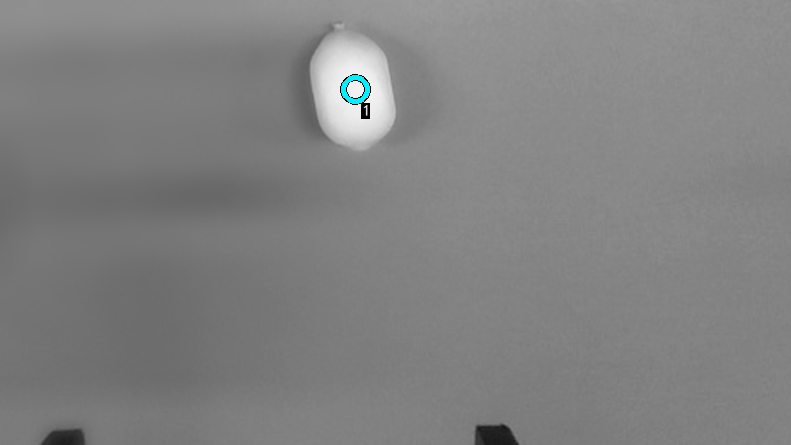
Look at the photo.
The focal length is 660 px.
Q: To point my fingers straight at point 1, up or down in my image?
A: It has to go up to point at point 1.
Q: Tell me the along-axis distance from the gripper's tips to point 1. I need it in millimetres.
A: Something like 302 millimeters.
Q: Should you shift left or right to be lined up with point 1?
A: It's right for point 1.
